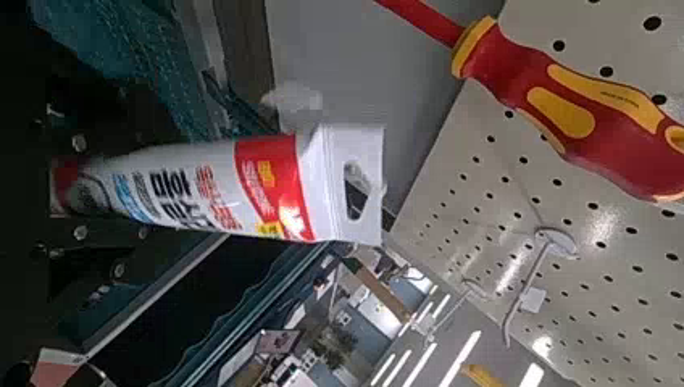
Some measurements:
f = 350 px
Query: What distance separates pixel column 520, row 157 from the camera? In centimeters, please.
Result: 26.8 cm
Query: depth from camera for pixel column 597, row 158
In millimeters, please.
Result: 131 mm
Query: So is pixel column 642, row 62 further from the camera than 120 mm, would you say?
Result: Yes
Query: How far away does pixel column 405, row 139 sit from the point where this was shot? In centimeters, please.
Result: 39.3 cm
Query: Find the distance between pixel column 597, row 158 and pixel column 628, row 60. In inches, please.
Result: 3.6 in
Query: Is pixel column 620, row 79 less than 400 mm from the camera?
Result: Yes
